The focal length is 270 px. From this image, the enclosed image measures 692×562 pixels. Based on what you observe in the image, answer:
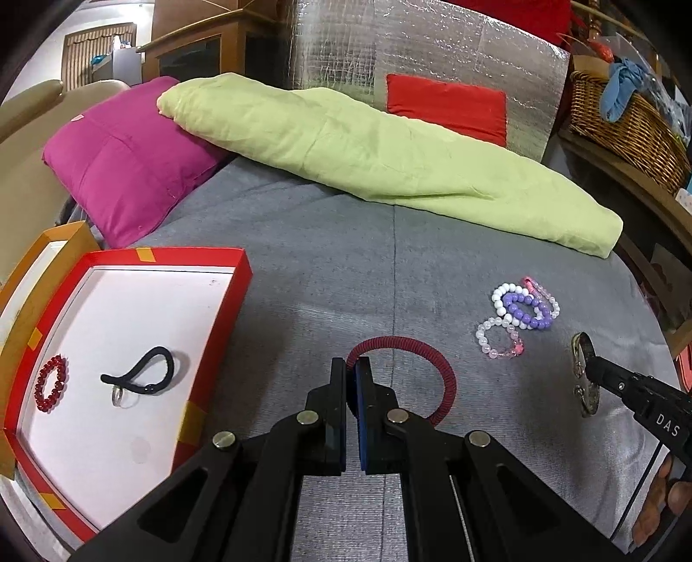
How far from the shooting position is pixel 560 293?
0.861 feet

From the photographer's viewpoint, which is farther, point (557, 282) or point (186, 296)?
point (557, 282)

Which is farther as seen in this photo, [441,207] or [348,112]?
[348,112]

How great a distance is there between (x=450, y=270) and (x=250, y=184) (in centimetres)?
32.6

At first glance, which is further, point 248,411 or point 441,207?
point 441,207

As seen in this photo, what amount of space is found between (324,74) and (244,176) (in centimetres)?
65.6

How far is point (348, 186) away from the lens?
347mm

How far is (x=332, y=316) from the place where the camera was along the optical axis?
0.219m

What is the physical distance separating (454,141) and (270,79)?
2.303ft

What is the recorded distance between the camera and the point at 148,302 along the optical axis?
0.657ft

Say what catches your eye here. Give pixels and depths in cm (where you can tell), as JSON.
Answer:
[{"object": "maroon corded bangle", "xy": [435, 360]}, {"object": "dark red beaded bracelet", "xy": [51, 388]}, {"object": "red-rimmed white tray", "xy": [216, 346], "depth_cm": 16.3}, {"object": "black looped cord", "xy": [145, 375]}, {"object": "magenta pillow", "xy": [126, 156]}, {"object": "lime-green folded blanket", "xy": [389, 160], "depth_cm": 33.4}]

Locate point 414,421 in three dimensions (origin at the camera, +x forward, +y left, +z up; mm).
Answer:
(77, -22, -40)

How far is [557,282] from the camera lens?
0.278m

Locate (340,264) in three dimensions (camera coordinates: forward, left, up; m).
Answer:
(0.264, 0.005, 0.032)

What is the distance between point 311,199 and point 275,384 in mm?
267

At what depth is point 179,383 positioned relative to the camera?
155 millimetres

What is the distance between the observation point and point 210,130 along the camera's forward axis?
295 millimetres

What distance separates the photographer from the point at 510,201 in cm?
34.6
